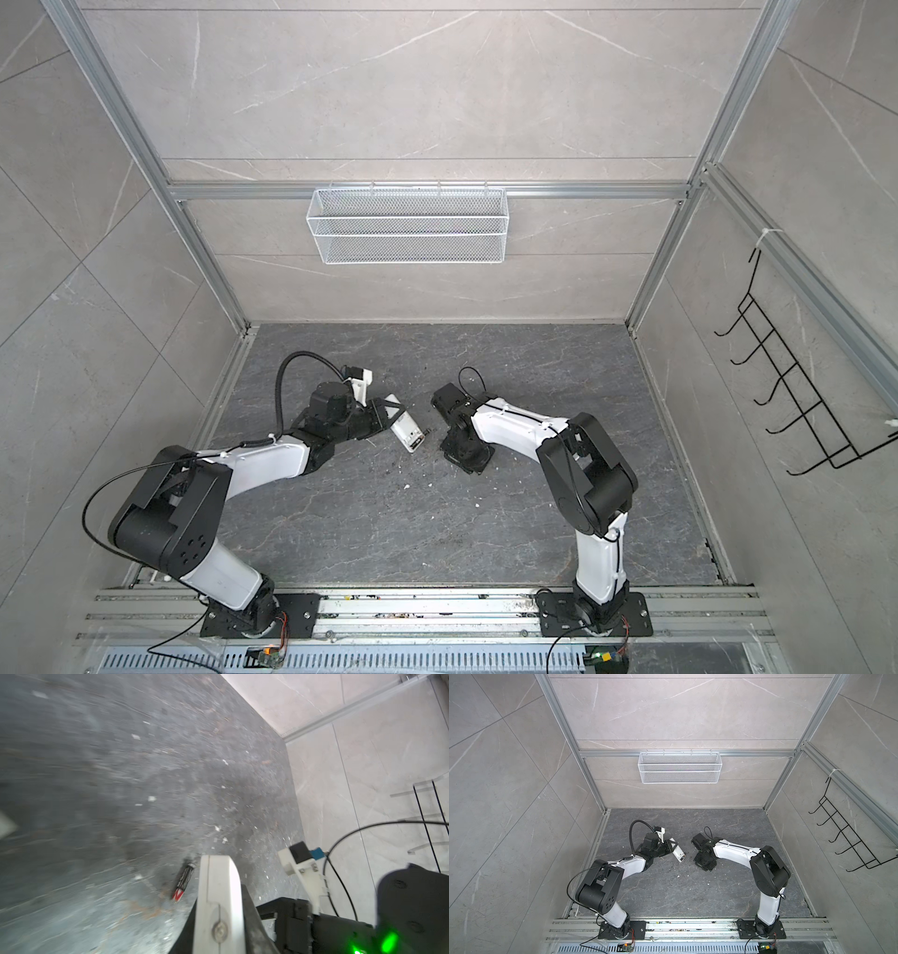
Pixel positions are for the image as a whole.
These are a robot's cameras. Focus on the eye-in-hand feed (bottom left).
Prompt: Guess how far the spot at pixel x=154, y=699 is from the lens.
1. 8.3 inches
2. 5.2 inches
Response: 1

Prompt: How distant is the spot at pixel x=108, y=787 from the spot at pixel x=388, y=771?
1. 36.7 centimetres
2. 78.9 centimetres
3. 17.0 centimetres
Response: 2

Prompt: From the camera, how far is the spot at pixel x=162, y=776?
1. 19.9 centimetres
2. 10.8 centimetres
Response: 1

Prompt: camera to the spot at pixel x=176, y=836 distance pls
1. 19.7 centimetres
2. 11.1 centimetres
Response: 1

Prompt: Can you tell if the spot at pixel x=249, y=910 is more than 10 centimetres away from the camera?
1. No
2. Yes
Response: 1

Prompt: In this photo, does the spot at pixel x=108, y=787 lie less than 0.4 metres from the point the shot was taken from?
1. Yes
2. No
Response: 1

